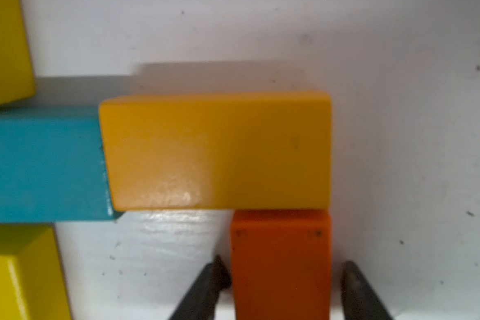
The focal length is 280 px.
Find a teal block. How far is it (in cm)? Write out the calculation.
Position in the image: (10, 164)
Opposite edges: (0, 108), (2, 222)
Apparent span = sqrt((2 - 0)^2 + (222 - 108)^2) = 114 px
Physical span: about 3.0 cm
Depth = focal length * physical span / apparent span = 280 * 3.0 / 114 = 7.4 cm
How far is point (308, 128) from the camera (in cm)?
7.1
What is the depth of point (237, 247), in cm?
7.6
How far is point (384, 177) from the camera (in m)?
0.088
